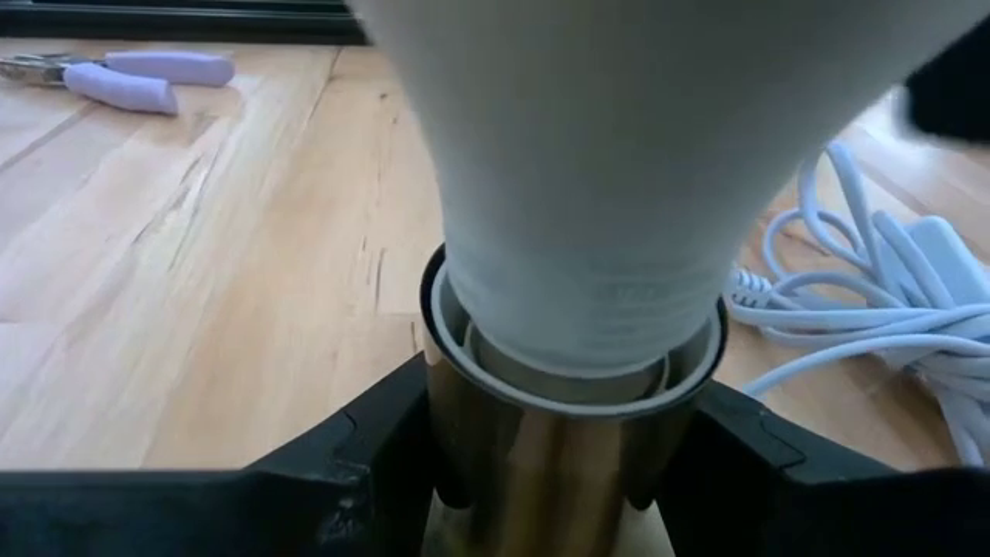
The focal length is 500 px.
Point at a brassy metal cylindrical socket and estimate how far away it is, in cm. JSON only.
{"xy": [559, 441], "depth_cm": 6.5}
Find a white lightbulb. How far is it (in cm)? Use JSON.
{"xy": [627, 115], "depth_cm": 4.0}
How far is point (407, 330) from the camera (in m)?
0.169
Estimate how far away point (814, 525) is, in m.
0.053
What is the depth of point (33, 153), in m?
0.247
